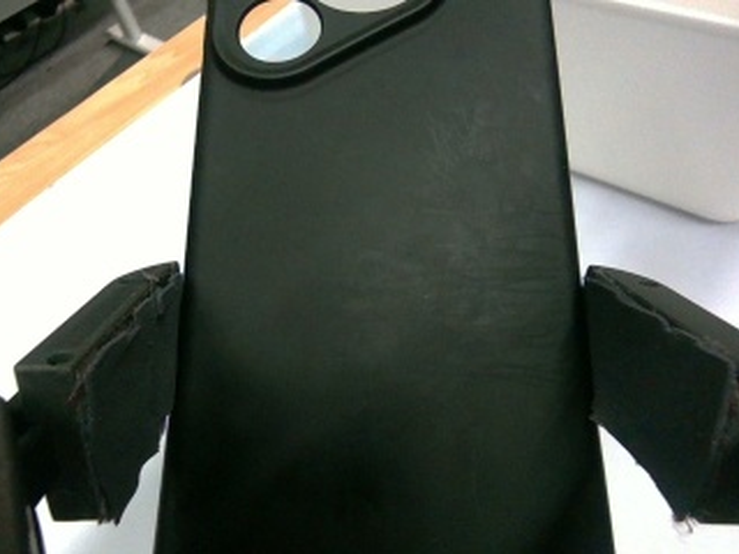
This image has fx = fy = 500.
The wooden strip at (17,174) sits 354 mm from the camera.
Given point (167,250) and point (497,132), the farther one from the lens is point (167,250).
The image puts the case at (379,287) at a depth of 89 mm.
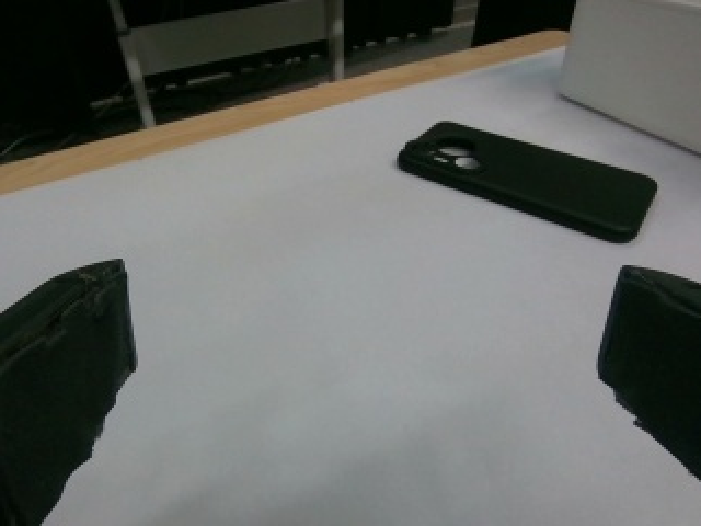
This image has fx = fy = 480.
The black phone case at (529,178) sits 331 mm from the camera.
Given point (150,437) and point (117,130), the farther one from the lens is point (117,130).
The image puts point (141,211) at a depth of 316 mm.
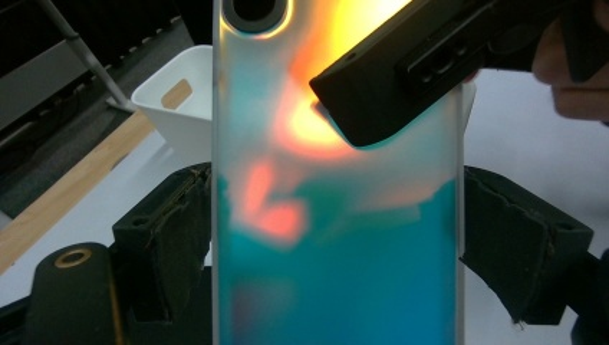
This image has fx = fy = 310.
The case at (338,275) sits 78 mm from the camera.
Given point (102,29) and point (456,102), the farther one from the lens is point (102,29).
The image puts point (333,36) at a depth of 87 mm.
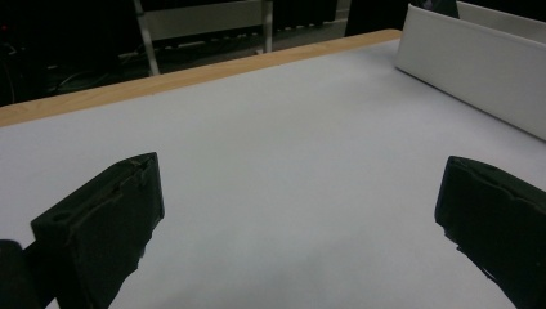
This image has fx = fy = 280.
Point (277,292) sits 187 mm from the camera.
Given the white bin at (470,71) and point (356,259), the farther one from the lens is the white bin at (470,71).
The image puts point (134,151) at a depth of 287 mm.
